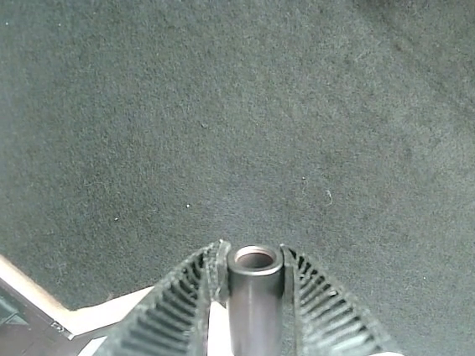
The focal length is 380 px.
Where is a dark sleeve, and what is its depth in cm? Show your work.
Pixel: (254, 311)
Edges: (227, 305), (282, 305)
Size in the image = 282 - 227 = 55 px
Actual size ~ 1.8 cm
Distance from the camera = focal length * actual size / size in the image = 380 * 1.8 / 55 = 12.4 cm
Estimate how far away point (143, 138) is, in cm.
23.2
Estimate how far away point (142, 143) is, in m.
0.232
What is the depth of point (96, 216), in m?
0.228
